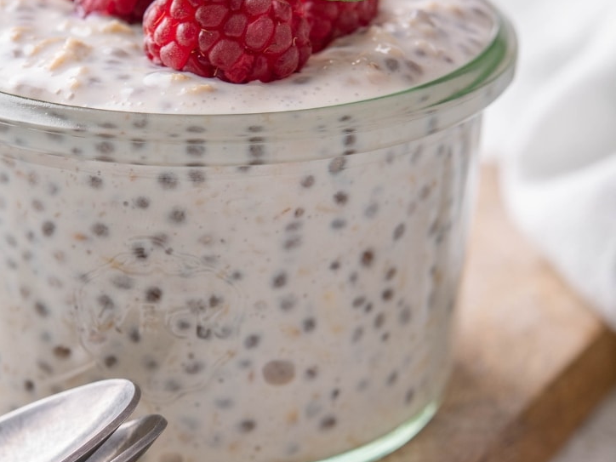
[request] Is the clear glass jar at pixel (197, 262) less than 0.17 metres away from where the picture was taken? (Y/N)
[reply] N
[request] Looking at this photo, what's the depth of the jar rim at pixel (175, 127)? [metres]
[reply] 0.274 metres
